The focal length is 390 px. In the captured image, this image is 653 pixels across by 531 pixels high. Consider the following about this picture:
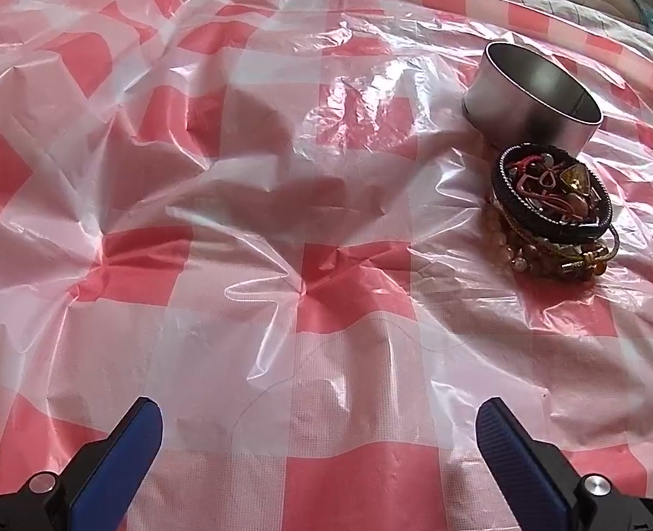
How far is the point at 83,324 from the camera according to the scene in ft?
0.45

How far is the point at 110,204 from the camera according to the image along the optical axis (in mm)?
190

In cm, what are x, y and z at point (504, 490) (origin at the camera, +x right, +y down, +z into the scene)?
(4.9, 6.0, 8.5)

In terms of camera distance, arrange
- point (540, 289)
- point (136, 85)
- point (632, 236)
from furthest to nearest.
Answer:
point (136, 85) → point (632, 236) → point (540, 289)

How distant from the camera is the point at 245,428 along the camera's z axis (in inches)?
4.89

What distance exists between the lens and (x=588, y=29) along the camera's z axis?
1.550ft

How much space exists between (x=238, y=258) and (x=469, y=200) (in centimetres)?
12.7

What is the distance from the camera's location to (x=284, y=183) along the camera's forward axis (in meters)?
0.19

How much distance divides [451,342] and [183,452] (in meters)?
0.11

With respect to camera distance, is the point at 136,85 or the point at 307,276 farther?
the point at 136,85

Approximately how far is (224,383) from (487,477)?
101 millimetres

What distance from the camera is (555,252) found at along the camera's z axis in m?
0.17

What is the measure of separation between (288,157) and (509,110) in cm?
14.8

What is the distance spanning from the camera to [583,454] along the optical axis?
0.413 feet

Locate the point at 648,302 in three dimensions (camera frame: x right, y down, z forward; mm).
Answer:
(187, 17, 168)

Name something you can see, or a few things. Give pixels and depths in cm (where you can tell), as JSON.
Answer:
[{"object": "red-and-white checked plastic sheet", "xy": [255, 234], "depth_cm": 18.7}, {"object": "open round metal tin", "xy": [535, 92]}]

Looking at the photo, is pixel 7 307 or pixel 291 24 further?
pixel 291 24

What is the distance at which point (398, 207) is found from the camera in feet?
0.65
